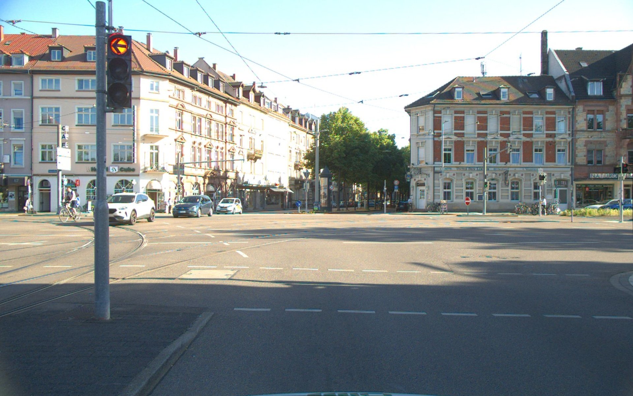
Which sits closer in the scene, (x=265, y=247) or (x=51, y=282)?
(x=51, y=282)

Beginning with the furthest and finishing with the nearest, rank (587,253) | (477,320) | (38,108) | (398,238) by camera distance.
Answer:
(38,108) → (398,238) → (587,253) → (477,320)

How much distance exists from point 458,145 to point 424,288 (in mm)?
51328

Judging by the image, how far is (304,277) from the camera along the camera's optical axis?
31.5 ft

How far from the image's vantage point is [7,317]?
242 inches

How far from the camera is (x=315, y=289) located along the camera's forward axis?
8.42 meters

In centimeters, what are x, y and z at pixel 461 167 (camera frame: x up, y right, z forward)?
(286, 1517, 5770)

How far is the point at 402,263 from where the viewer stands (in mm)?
11839

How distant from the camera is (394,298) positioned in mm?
7925

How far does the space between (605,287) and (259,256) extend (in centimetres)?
732

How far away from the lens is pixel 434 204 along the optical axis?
57.6 meters

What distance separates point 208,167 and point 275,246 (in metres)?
55.8

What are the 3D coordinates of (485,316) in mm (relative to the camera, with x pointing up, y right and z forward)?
(-1508, 2124, 6907)

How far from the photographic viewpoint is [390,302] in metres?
7.66

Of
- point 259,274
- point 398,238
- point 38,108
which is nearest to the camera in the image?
point 259,274

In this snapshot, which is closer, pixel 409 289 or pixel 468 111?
pixel 409 289

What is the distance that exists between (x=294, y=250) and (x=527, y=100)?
51098 mm

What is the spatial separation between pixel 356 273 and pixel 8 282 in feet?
19.7

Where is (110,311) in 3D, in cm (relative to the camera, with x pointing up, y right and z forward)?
(-128, -245, 616)

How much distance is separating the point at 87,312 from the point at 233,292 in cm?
214

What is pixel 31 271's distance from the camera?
32.9ft

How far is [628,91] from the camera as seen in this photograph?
189 ft

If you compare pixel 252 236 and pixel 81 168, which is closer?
pixel 252 236
